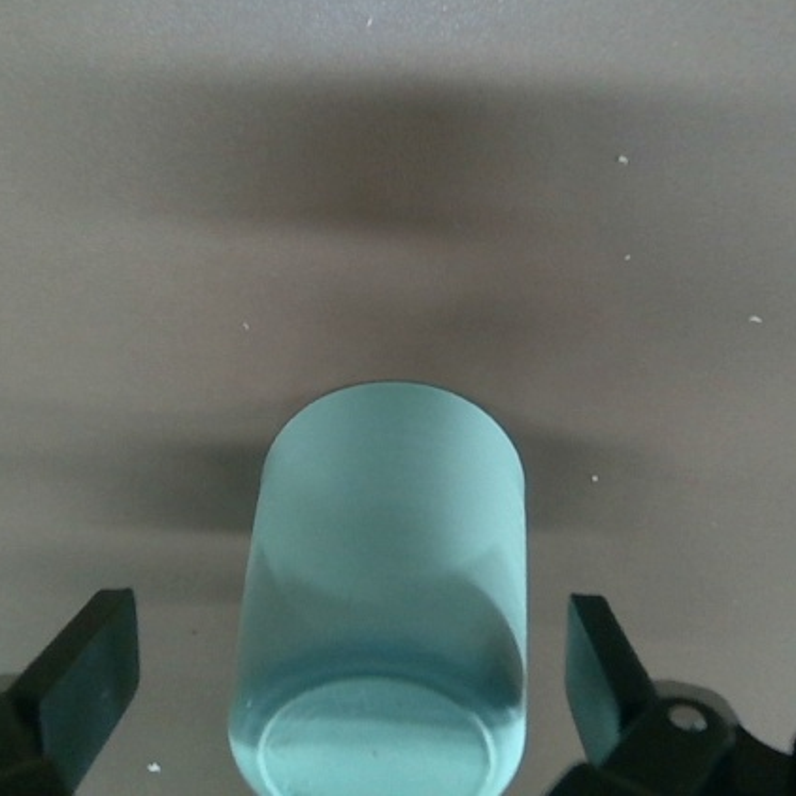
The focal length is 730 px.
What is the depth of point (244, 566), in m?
0.219
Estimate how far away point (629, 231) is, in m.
0.176
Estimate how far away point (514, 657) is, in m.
0.138
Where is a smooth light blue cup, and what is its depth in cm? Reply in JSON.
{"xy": [380, 678], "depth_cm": 12.3}
